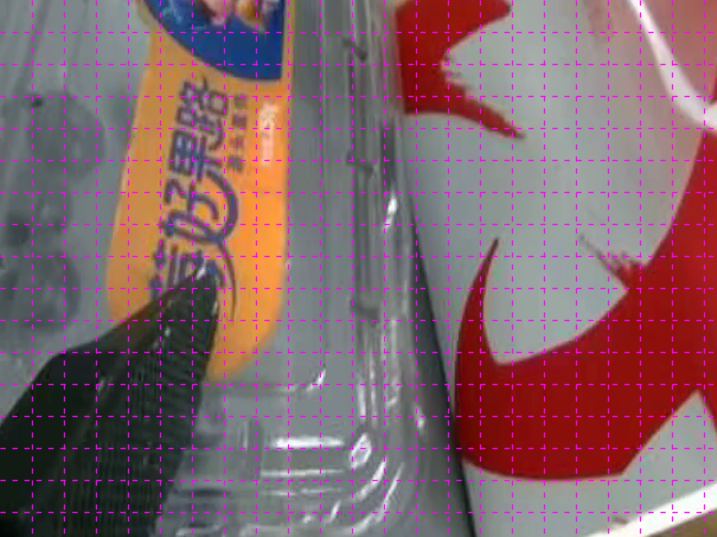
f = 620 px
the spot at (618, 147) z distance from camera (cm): 31.2
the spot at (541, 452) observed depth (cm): 32.1
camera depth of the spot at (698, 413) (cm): 28.0
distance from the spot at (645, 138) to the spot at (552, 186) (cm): 5.2
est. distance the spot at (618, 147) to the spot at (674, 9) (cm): 6.2
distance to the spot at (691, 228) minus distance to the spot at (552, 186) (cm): -4.7
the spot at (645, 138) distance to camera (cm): 30.4
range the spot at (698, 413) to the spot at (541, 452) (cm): 7.9
